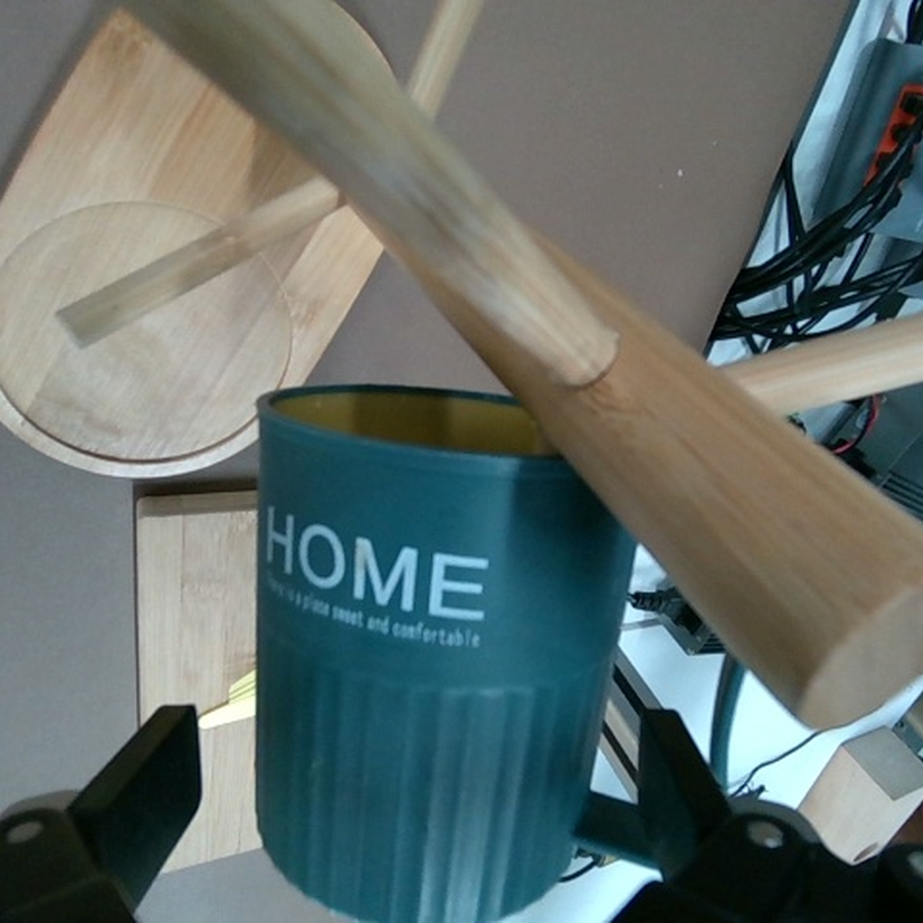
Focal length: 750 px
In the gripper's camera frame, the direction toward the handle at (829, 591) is up.
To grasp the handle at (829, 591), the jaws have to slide right.
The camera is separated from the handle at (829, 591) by 2.9 inches.
